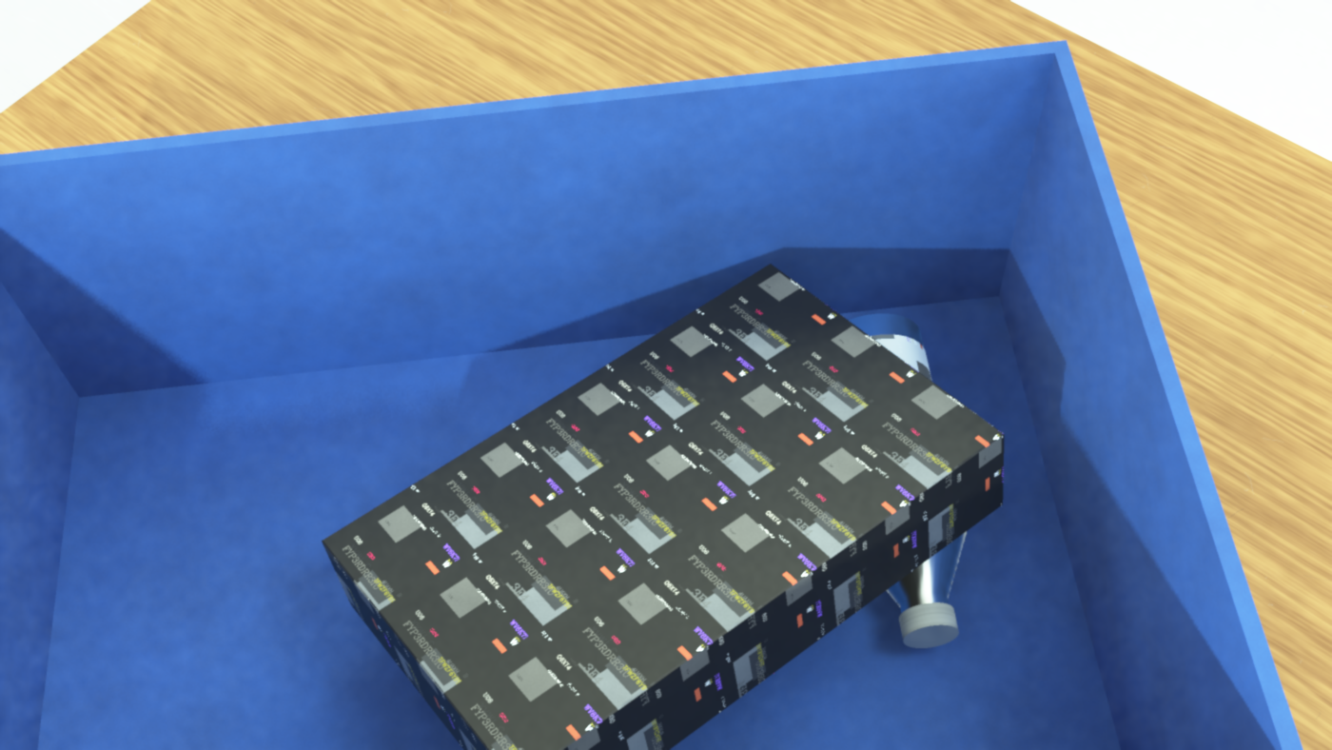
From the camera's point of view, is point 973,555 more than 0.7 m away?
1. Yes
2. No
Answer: 1. Yes
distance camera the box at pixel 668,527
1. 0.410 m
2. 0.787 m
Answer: 2. 0.787 m
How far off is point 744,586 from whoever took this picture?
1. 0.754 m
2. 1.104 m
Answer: 1. 0.754 m
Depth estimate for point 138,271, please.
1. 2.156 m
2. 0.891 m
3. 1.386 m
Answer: 2. 0.891 m
